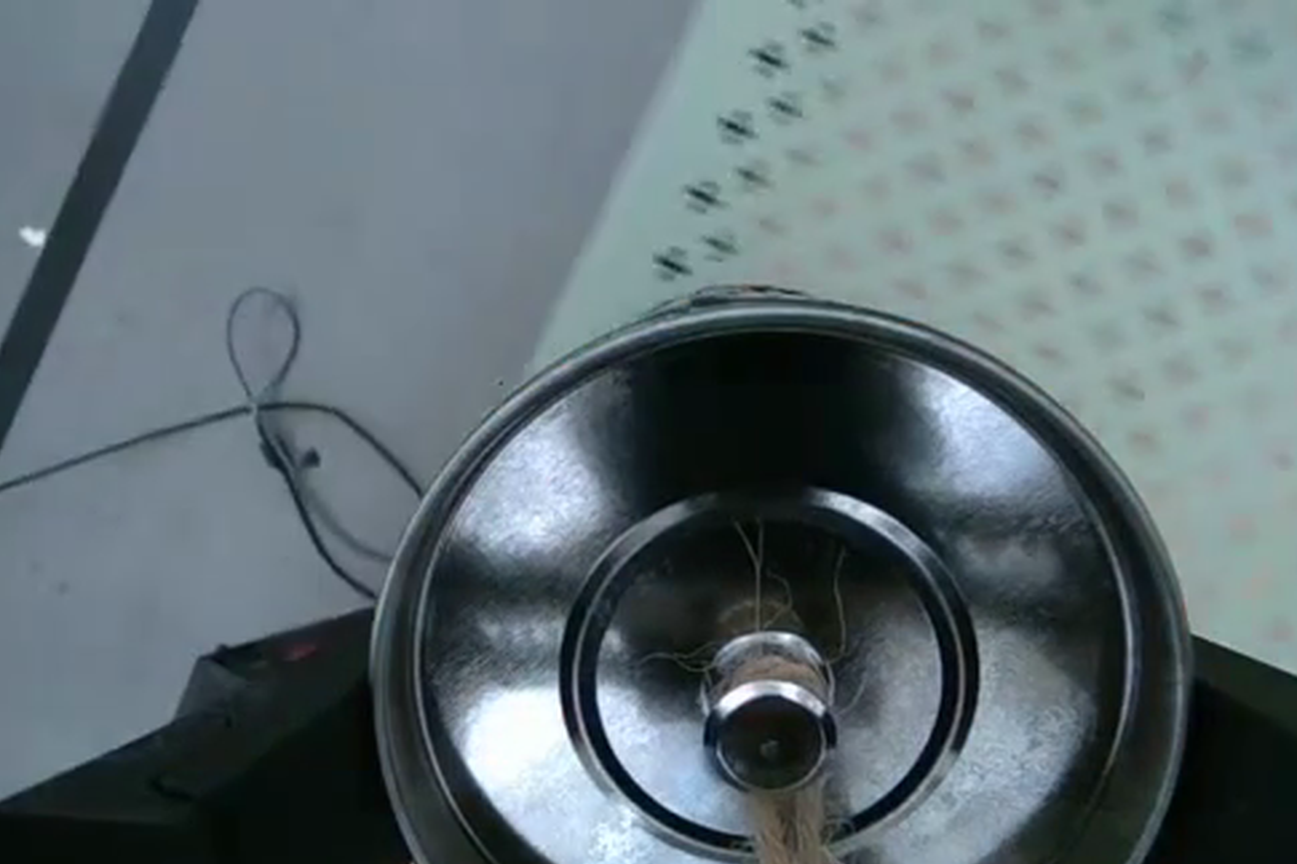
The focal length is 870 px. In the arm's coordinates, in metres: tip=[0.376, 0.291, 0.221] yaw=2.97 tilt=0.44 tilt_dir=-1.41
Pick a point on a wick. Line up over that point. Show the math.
Wick: at (795, 862)
Where the gripper would land: (761, 640)
Gap right in the image: about 0.005 m
Gap up in the image: about -0.022 m
Image right, in the arm's axes = (cos(yaw), sin(yaw)) = (cos(2.97), sin(2.97)) = (-0.985, 0.171)
Image up, in the arm's axes = (-sin(yaw), cos(yaw)) = (-0.171, -0.985)
Move = gap right * image right + gap up * image up = 0.005 * (-0.985, 0.171) + (-0.022) * (-0.171, -0.985) = (-0.001, 0.023) m
Goal = tip + move = (0.376, 0.291) + (-0.001, 0.023) = (0.375, 0.314) m
Length of the move = sqrt((-0.001)^2 + 0.023^2) = 0.023 m
Already lined up (within 0.02 m)? 0.023 >= 0.02, so no
